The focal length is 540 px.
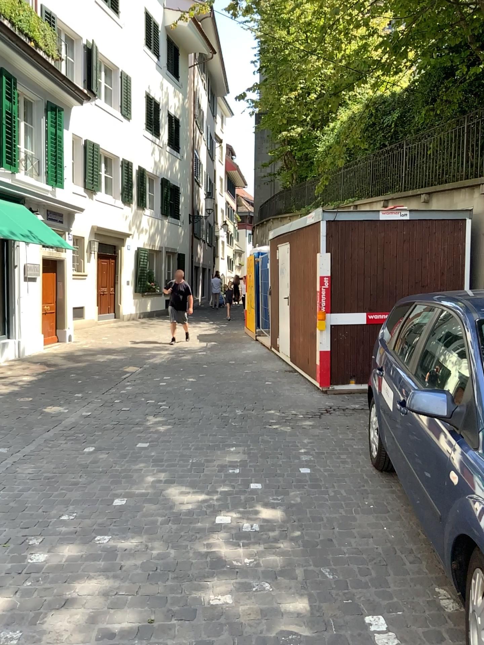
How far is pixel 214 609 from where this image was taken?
2.54m

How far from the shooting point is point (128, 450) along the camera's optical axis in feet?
16.0

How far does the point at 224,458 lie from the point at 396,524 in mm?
1675

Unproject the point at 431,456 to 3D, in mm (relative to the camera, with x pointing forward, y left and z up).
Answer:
(2484, -866, -624)

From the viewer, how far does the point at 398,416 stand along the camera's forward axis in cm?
314

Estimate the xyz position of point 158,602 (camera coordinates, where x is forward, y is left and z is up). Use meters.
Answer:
(2.61, 0.41, -1.36)

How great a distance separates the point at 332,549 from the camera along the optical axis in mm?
3121

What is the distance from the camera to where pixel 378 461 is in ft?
14.3

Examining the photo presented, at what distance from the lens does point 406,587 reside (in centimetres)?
271

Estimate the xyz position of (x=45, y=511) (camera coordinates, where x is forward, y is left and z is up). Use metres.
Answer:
(3.69, 1.35, -1.31)

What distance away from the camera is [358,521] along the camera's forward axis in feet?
11.4

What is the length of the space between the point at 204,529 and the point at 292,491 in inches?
33.2

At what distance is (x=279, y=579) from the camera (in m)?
2.81

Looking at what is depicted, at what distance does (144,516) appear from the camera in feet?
11.8

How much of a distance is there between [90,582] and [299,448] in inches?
97.6
